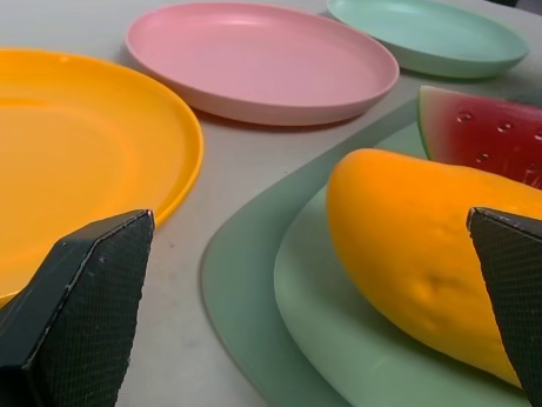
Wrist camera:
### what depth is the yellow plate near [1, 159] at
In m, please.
0.215 m

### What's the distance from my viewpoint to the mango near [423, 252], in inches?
5.1 in

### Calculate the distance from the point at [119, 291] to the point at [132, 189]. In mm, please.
129 mm

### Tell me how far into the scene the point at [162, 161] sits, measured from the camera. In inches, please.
8.6 in

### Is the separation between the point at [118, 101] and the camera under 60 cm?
yep

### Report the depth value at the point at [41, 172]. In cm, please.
21.1 cm

